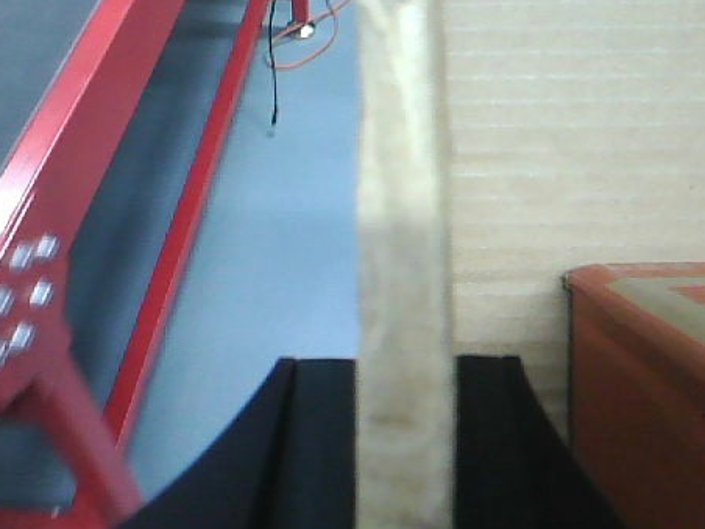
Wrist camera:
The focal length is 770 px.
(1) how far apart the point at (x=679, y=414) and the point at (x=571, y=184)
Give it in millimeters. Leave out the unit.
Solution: 92
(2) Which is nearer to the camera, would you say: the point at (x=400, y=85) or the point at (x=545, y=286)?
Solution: point at (x=400, y=85)
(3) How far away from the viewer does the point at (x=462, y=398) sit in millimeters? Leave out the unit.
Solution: 96
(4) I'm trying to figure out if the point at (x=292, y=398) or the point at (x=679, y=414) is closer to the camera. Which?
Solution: point at (x=292, y=398)
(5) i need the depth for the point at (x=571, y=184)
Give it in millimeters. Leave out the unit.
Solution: 251
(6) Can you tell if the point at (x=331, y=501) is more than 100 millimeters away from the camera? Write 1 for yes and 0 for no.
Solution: 0
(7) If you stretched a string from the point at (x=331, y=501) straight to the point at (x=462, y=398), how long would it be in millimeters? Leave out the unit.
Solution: 21
